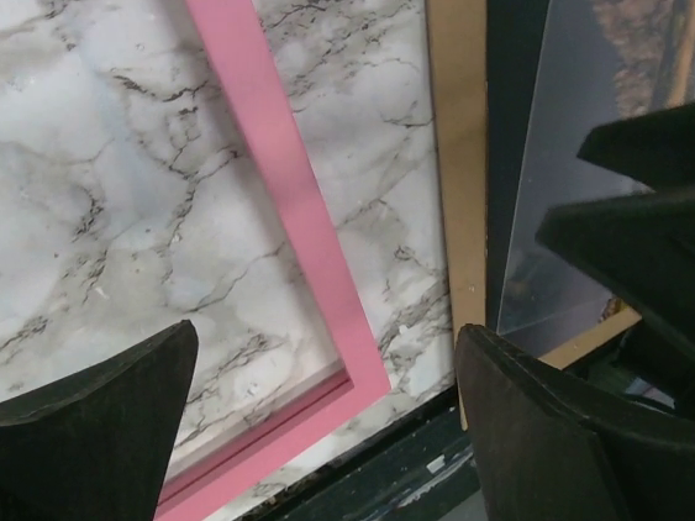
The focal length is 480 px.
Estimate depth: pixel (x=574, y=479). Roughly is fine. Tell me briefly. The depth is 7 cm.
I'd like the distance from the camera to pixel (x=179, y=514). Roughly is fine. Tell me briefly. The camera is 24 cm from pixel (x=179, y=514).
Tell me the distance from the viewpoint to pixel (x=624, y=498). Roughly is fine. Tell me briefly. 6 cm.
Find the distance between pixel (x=312, y=51) and the camera. Roughly is fine. Tell me briefly. 20 cm, roughly.
From this vantage point, how far off is pixel (x=531, y=472)? Roughly is fine. Tell me briefly. That's 9 cm.
Please give distance of pixel (x=179, y=514) from pixel (x=531, y=472). Roughly is fine. Tell me briefly. ~21 cm
For this image, determine the depth of pixel (x=280, y=193). Roughly is fine. Tell me briefly. I'd estimate 19 cm.
